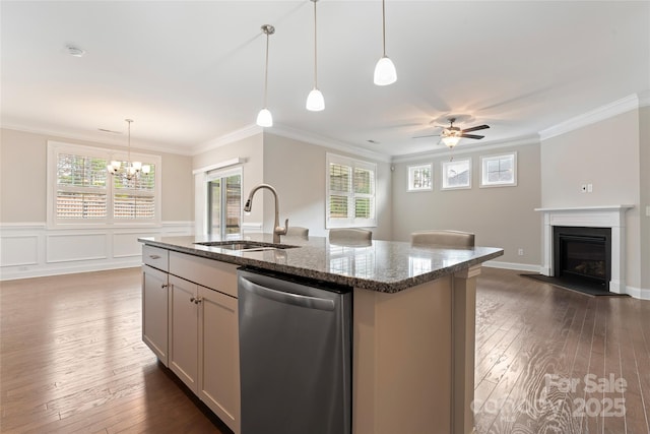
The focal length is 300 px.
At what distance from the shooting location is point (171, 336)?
189 cm

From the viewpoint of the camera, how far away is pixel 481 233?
6465mm

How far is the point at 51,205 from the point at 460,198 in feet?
26.8

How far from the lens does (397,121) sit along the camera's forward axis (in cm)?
502

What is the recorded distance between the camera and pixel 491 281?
16.5ft

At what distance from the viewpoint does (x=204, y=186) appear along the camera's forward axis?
671cm

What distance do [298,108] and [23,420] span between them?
13.5 ft

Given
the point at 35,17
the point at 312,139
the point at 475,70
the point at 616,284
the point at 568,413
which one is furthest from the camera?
the point at 312,139

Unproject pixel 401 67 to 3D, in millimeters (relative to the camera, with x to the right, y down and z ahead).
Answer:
(828, -1611, 3197)

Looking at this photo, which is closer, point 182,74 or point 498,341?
point 498,341

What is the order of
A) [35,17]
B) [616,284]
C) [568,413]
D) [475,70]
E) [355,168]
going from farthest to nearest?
[355,168] → [616,284] → [475,70] → [35,17] → [568,413]

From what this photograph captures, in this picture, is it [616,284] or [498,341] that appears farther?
[616,284]

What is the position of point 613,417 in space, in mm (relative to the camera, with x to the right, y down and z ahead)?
(1617, 1119, 1657)

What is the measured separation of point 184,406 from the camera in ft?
5.68

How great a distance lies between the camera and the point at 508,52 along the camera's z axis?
9.53 ft

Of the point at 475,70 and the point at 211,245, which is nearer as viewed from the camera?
the point at 211,245

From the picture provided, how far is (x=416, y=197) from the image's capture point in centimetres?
752

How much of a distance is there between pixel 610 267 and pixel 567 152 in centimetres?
199

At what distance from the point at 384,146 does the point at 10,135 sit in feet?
22.7

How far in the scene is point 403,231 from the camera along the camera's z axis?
777cm

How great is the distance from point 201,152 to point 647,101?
770cm

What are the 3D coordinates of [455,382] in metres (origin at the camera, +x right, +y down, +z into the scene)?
(0.59, 0.75, 1.34)

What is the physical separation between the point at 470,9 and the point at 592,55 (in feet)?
5.56
